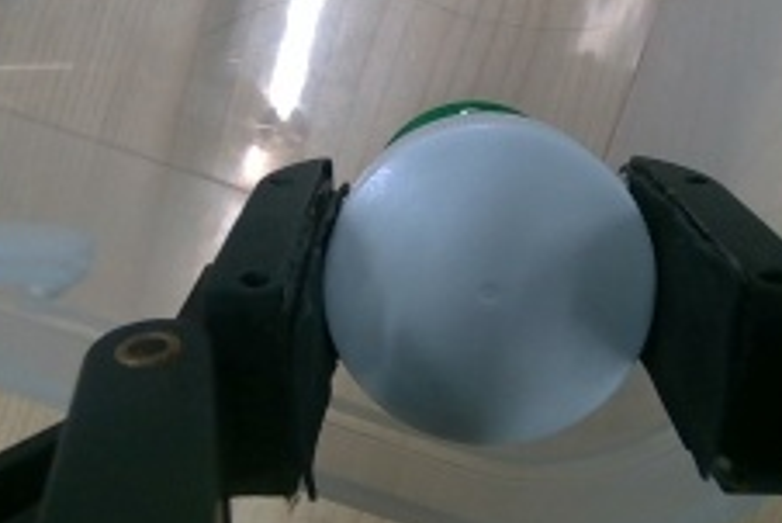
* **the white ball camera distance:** 8.4 cm
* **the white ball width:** 3.8 cm
